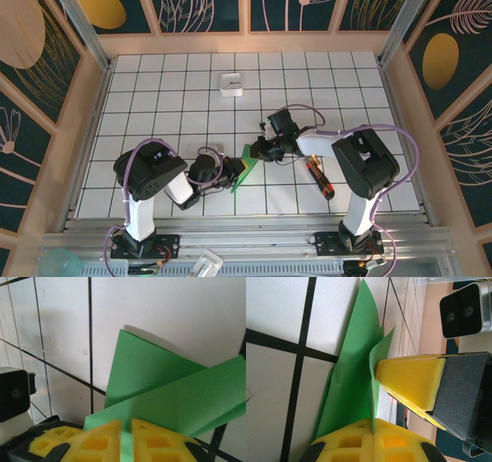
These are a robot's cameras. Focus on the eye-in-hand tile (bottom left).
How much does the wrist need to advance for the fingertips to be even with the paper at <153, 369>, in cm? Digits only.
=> 1
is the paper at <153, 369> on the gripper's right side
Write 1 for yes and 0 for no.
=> 1
